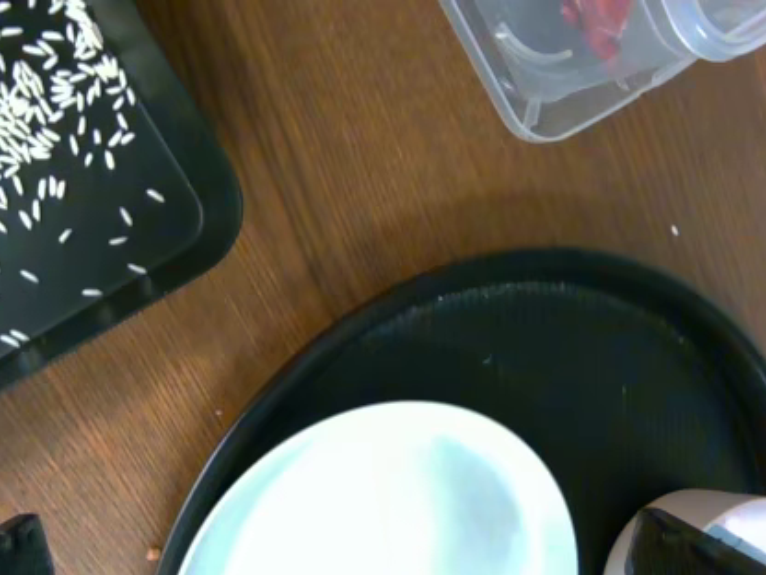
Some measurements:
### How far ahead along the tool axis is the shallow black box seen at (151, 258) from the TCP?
0.147m

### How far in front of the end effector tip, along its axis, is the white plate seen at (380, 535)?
0.129m

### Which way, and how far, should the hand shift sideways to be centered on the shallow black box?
left: 0.073m

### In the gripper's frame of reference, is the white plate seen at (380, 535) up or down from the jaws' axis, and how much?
down: 0.126m

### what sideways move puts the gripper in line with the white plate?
right: 0.016m

